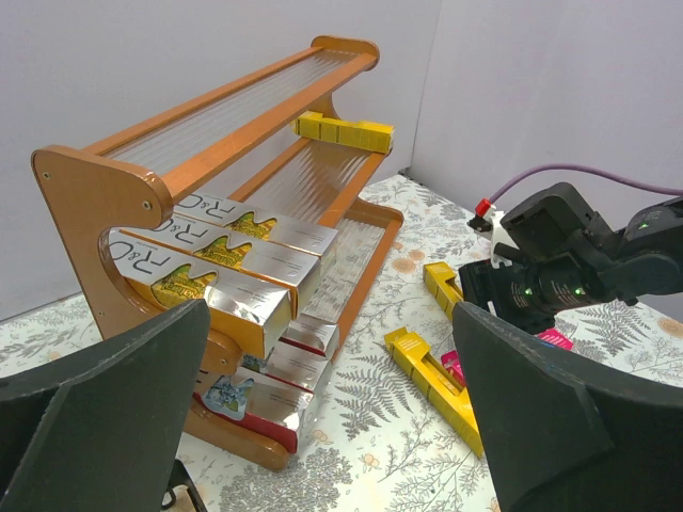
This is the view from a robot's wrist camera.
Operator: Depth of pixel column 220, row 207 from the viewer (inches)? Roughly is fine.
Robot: about 17 inches
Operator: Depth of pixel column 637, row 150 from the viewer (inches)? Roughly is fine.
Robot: about 25 inches
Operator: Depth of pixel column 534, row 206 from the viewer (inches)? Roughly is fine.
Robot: about 16 inches
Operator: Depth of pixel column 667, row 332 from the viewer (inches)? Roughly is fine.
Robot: about 24 inches
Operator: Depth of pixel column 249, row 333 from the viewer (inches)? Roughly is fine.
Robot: about 13 inches
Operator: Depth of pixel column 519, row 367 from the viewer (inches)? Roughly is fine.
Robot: about 4 inches
